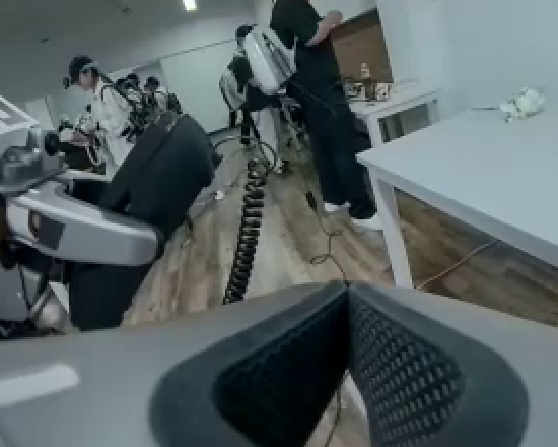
- what is distance of the surface at (212, 232) to the camera
a) 2575 millimeters
b) 4654 millimeters
c) 8411 millimeters
- a
- Estimate, in the real 3D scene, the distance from the surface at (303, 232) to the surface at (520, 112).
a) 1578 millimeters
b) 1089 millimeters
- a
- Camera distance of the surface at (118, 200)?
a) 138 millimeters
b) 305 millimeters
c) 205 millimeters
- c
- Depth of the surface at (502, 192) from the viewer?
a) 724 millimeters
b) 366 millimeters
c) 515 millimeters
- c
- At what distance from the camera does the surface at (386, 147) appear?
a) 1889 millimeters
b) 3703 millimeters
c) 963 millimeters
- c
- the camera and the surface at (520, 112) less than 1200 millimeters apart?
a) Yes
b) No
- a
- How far back from the lens is the surface at (512, 27)?
a) 606 millimeters
b) 1772 millimeters
c) 1036 millimeters
- c
- Tell me the distance from the viewpoint to the surface at (303, 232).
a) 1196 millimeters
b) 665 millimeters
c) 2151 millimeters
d) 3870 millimeters
- c
